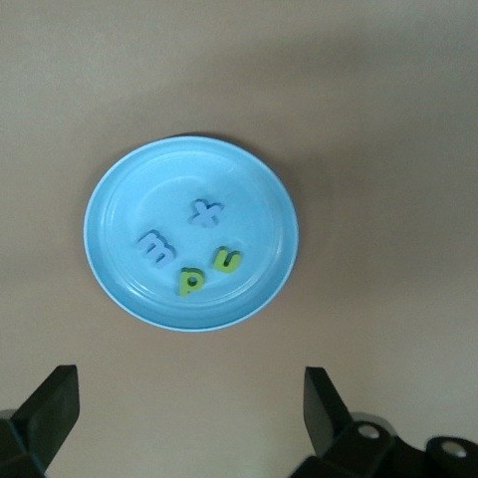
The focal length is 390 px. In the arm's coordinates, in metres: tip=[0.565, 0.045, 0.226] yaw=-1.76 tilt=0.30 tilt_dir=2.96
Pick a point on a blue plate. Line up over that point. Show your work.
Blue plate: pixel (190, 228)
Going straight down, the gripper lands at: (203, 220)
Error right in the image: about -0.013 m
Error up in the image: about -0.011 m
Image right, in the arm's axes = (cos(yaw), sin(yaw)) = (cos(-1.76), sin(-1.76)) = (-0.188, -0.982)
Image up, in the arm's axes = (-sin(yaw), cos(yaw)) = (0.982, -0.188)
Move = error right * image right + error up * image up = -0.013 * (-0.188, -0.982) + (-0.011) * (0.982, -0.188) = (-0.008, 0.015) m
Target = tip + move = (0.565, 0.045) + (-0.008, 0.015) = (0.557, 0.060) m
Distance to move = sqrt((-0.008)^2 + 0.015^2) = 0.017 m
Lined up already (within 0.02 m)? 0.017 < 0.02, so yes
